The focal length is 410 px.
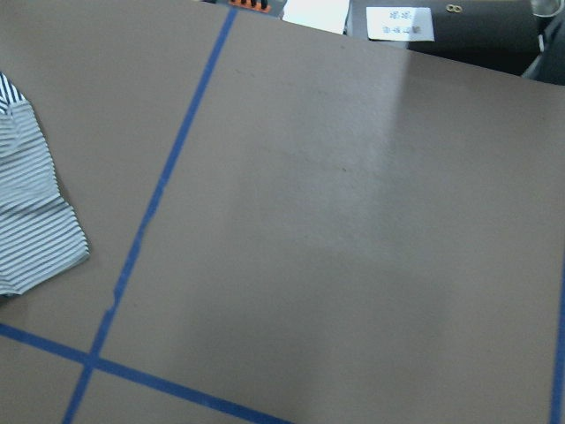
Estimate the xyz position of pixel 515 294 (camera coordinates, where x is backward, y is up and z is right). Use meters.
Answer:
(-0.379, -0.078, 0.215)

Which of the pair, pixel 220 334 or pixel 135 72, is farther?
pixel 135 72

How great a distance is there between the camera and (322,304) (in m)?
0.381

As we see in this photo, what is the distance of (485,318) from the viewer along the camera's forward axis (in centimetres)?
37.4

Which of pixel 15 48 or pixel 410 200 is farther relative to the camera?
pixel 15 48

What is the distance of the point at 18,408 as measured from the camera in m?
0.359

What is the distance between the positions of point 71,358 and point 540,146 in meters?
0.503

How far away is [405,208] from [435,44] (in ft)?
0.755

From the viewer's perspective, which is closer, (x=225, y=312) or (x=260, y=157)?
(x=225, y=312)

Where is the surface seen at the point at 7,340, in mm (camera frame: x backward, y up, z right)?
(-377, -120, -256)

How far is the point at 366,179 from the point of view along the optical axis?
415 mm

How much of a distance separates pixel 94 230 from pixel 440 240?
340 millimetres

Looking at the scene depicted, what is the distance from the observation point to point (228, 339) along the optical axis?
0.373 metres

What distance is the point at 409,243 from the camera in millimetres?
395

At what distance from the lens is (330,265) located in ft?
1.283

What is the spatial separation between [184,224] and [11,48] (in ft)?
0.994

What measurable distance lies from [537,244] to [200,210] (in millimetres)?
329

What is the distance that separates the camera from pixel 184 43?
466mm

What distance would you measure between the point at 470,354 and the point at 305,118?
0.278 meters

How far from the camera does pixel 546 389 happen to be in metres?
0.355

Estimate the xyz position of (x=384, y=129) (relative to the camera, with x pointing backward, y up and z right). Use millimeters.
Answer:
(-430, 86, 106)
